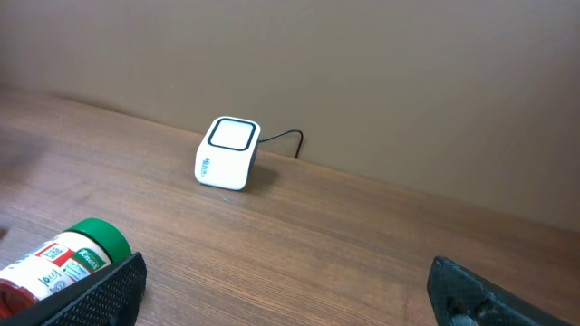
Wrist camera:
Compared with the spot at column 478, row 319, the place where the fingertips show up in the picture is higher.
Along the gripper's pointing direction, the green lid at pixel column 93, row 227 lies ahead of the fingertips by 15.0 cm.
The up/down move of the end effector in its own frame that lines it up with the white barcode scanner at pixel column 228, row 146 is 11.0 cm down.
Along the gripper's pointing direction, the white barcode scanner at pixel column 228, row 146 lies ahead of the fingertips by 39.0 cm.
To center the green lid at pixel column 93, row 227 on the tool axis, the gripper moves 18.3 cm left and 9.9 cm down.
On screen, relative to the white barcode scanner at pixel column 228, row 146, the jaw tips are lower.
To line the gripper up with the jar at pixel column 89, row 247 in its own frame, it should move 17.5 cm left and 10.3 cm down.
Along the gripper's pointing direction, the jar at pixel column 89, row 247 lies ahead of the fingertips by 12.8 cm.
